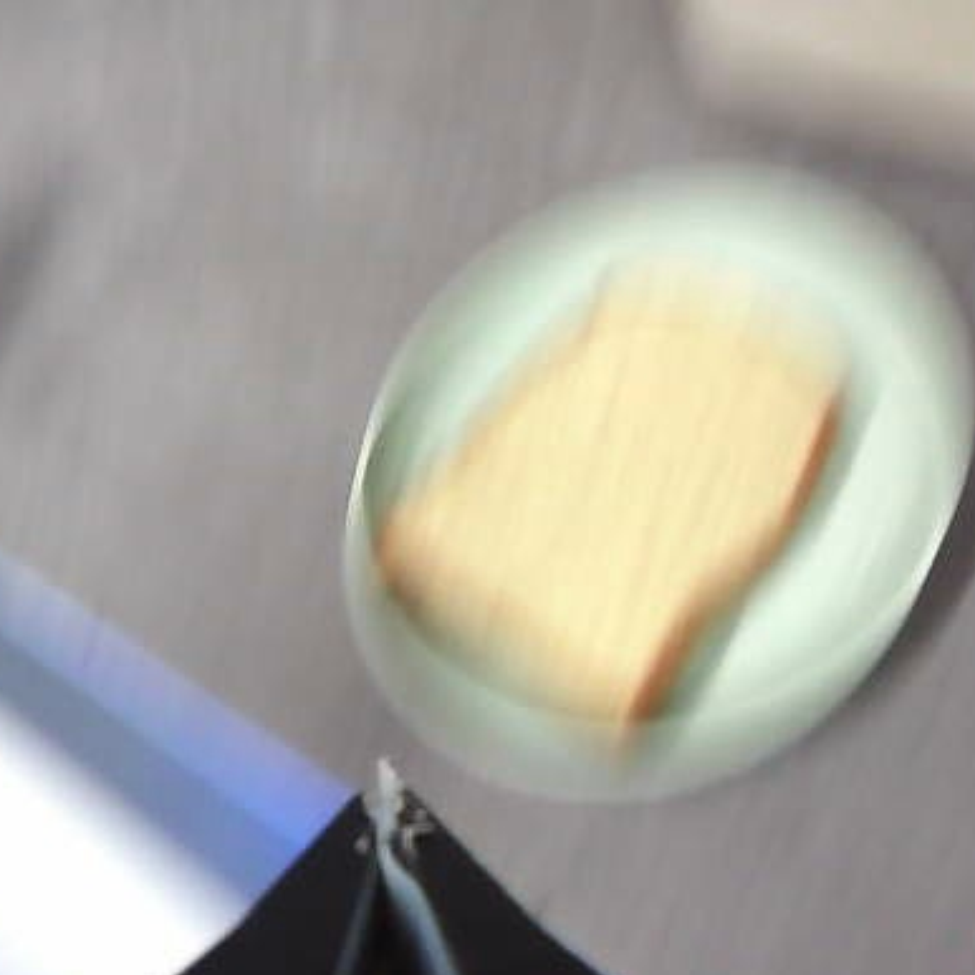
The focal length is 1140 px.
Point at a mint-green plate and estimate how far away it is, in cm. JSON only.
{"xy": [774, 668], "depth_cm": 34.7}
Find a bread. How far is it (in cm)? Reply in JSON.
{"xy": [632, 478], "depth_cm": 37.4}
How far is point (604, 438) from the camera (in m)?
0.383
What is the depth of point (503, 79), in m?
0.498
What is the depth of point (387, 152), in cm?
50.9
